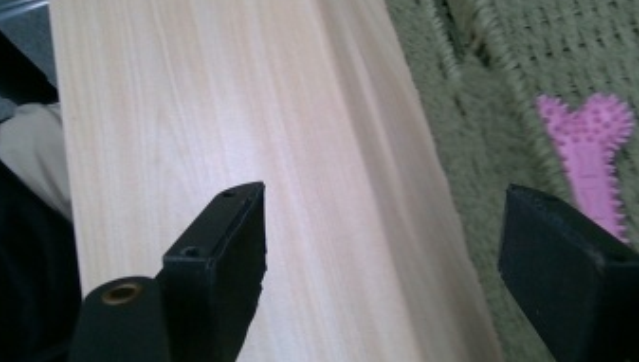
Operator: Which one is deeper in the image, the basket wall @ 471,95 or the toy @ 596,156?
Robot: The toy is the more distant one.
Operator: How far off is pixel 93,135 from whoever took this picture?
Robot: Roughly 28.4cm from the viewpoint.
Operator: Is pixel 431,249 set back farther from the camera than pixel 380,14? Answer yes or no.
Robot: No
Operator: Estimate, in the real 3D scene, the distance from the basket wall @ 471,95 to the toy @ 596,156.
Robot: It's about 8.8cm.
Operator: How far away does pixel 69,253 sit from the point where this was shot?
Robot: It's 35.7cm away.
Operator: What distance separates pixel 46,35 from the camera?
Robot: About 124.1cm from the camera.
